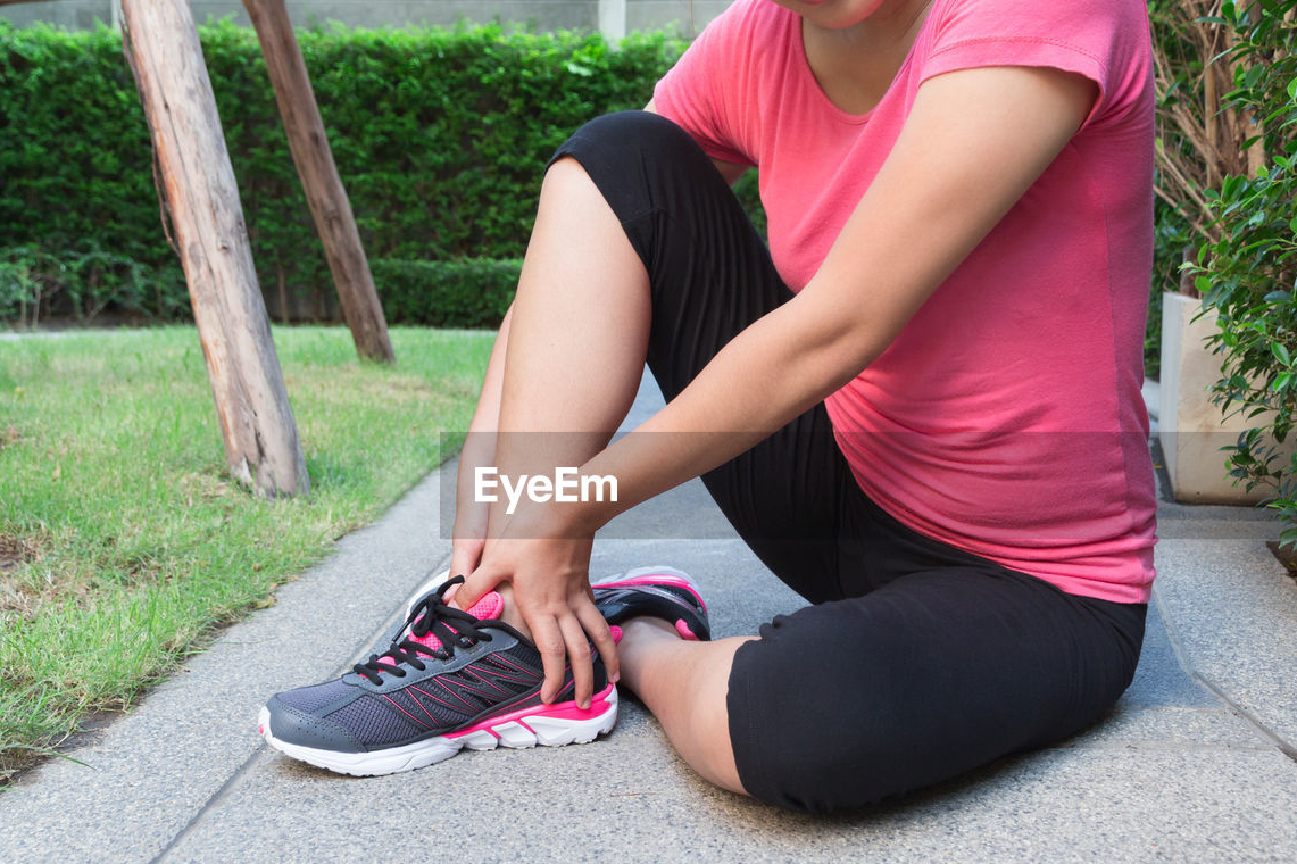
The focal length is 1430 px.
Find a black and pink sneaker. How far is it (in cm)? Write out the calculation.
Pixel: (434, 696)
Edges: (259, 722), (606, 673)
Size in pixels = sqrt((606 - 259)**2 + (722 - 673)**2) = 350 px
Actual size ~ 25.5 cm
Distance = focal length * actual size / size in pixels = 1430 * 25.5 / 350 = 104.2 cm
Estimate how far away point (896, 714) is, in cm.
90.4
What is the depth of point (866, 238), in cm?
87.3
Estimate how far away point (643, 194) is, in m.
1.053
